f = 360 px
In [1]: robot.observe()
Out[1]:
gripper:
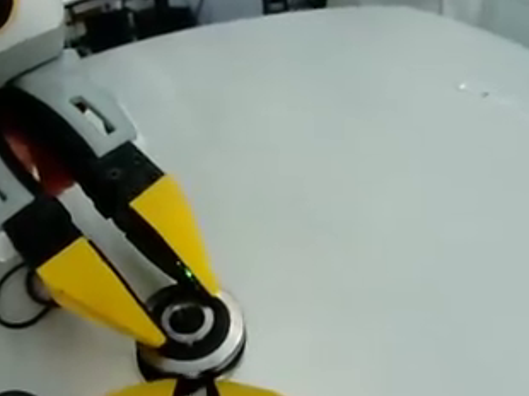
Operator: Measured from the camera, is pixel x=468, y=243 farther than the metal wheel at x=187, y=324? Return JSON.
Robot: {"estimate": true}
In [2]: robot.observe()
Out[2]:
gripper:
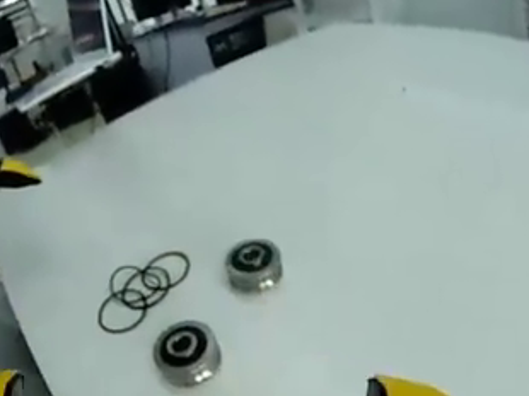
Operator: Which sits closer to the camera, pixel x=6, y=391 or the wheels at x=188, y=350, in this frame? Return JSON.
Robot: {"estimate": "pixel x=6, y=391"}
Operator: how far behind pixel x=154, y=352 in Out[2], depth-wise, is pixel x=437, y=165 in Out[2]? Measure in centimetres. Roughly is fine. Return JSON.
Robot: {"estimate_cm": 15}
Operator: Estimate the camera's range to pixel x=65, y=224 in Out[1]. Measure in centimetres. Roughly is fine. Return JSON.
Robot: {"estimate_cm": 11}
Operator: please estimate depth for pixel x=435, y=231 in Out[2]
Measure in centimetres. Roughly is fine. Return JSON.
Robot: {"estimate_cm": 28}
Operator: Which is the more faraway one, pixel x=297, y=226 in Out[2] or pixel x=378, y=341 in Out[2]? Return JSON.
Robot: {"estimate": "pixel x=297, y=226 in Out[2]"}
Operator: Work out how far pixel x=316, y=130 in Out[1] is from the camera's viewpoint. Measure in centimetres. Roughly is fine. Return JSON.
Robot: {"estimate_cm": 28}
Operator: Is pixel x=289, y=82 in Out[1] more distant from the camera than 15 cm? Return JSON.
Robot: {"estimate": true}
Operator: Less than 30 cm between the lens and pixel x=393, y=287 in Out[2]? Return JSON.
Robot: {"estimate": true}
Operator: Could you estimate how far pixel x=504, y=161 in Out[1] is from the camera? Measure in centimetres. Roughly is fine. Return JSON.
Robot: {"estimate_cm": 25}
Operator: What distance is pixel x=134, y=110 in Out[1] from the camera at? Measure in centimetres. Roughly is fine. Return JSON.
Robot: {"estimate_cm": 32}
